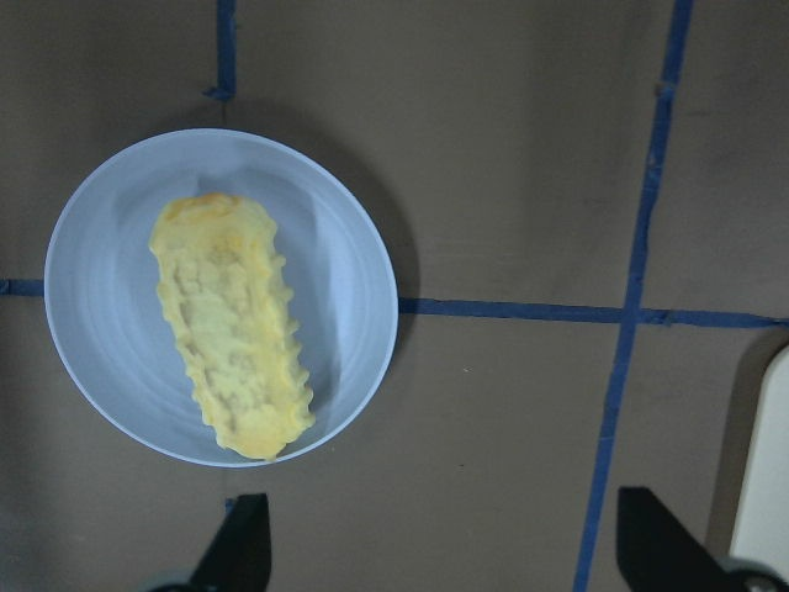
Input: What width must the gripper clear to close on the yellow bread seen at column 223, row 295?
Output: 2.4 inches.
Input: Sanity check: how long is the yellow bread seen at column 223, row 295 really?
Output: 5.9 inches.
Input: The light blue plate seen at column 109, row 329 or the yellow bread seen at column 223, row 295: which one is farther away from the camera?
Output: The light blue plate.
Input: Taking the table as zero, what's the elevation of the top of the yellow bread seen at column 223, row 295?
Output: 1.9 inches.
